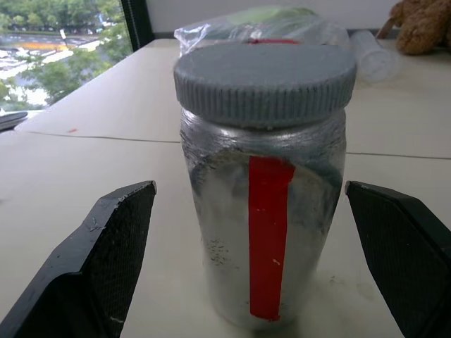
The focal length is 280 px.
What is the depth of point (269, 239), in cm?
7.8
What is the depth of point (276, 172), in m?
0.066
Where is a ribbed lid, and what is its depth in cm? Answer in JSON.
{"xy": [257, 86], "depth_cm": 5.5}
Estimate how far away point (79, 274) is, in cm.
5.6
